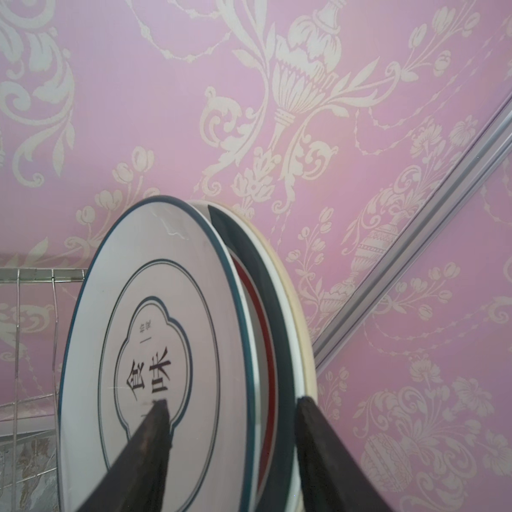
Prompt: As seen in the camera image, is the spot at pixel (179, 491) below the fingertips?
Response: yes

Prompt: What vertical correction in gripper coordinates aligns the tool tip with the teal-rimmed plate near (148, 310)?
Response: down: 0.9 inches

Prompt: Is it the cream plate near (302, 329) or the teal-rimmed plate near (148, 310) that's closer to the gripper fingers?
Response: the cream plate

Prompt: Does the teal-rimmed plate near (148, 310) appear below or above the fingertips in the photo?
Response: above

